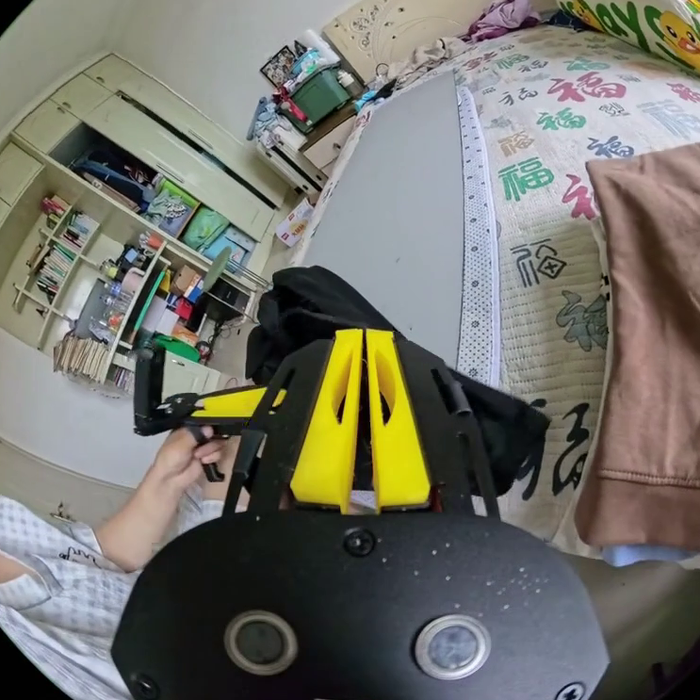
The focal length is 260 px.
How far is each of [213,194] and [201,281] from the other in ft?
2.958

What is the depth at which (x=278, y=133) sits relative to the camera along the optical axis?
168.1cm

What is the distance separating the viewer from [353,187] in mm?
783

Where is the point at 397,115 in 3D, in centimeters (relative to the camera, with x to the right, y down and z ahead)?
(19.6, -103.7, 87.9)

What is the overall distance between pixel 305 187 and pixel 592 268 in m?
2.518

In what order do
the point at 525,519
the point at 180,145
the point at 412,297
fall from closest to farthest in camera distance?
the point at 525,519, the point at 412,297, the point at 180,145

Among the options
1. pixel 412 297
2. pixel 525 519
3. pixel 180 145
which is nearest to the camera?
pixel 525 519

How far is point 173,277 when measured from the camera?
222.2 cm

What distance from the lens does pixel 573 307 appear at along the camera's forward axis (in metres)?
0.258

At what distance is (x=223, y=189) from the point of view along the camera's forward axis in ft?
7.364

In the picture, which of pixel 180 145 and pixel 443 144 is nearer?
pixel 443 144

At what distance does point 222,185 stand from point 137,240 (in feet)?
3.347

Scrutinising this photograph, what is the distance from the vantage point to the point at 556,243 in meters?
0.294

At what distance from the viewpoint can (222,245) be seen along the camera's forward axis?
2405 millimetres

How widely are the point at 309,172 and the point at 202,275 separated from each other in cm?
137.6

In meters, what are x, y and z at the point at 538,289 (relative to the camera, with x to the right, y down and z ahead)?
(0.258, -0.081, 0.300)

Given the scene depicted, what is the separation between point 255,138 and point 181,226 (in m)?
1.058

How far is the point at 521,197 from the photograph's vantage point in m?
0.359

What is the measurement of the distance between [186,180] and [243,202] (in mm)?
656

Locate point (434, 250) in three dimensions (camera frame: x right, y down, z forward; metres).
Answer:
(0.153, -0.181, 0.442)

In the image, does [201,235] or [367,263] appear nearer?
[367,263]

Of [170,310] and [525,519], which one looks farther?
[170,310]

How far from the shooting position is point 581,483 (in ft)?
0.604
